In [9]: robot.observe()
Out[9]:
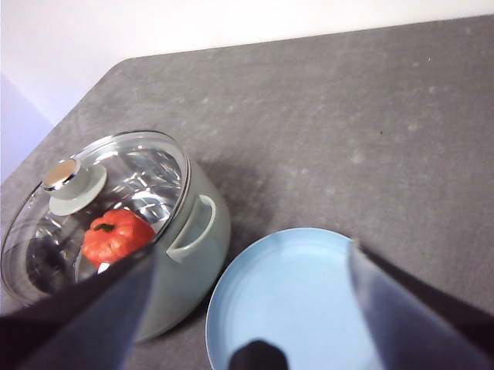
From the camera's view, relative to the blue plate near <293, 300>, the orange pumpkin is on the left.
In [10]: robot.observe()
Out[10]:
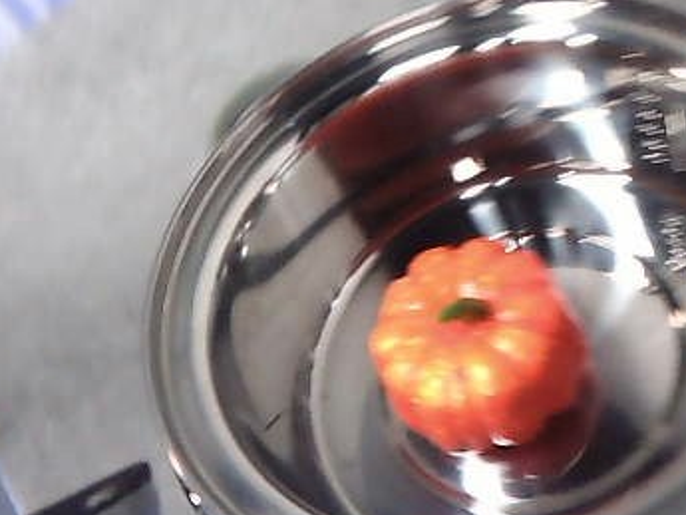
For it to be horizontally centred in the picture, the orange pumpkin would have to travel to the left.
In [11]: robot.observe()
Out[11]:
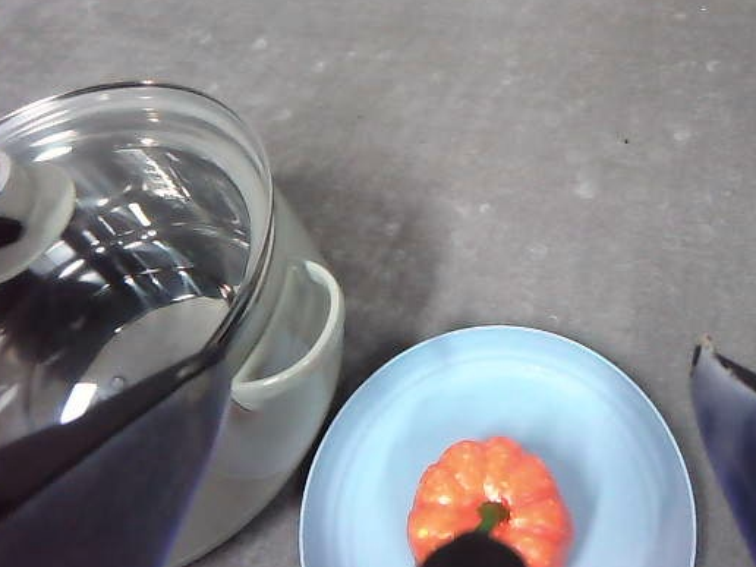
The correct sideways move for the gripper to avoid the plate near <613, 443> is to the left.
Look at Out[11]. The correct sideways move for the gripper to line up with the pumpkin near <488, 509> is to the right.
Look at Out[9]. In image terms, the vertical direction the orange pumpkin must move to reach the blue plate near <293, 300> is down.
